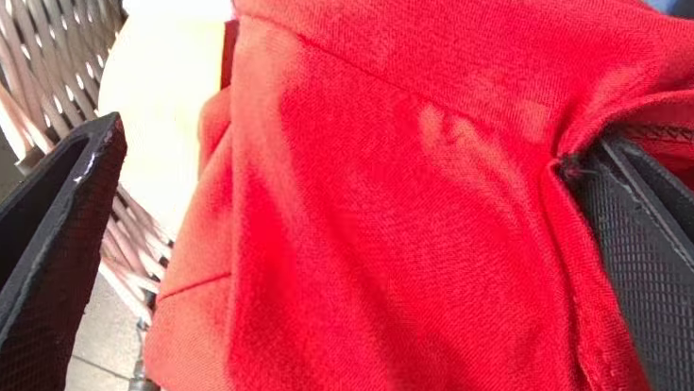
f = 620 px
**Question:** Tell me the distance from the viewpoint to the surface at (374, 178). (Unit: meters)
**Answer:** 0.109

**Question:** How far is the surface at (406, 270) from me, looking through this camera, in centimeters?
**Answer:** 11.0

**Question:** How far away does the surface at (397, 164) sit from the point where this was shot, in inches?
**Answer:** 4.3

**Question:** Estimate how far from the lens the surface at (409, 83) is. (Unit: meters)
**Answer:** 0.107

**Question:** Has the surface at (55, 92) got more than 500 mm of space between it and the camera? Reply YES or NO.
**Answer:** NO.

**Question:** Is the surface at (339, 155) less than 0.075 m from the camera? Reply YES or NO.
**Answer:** NO.

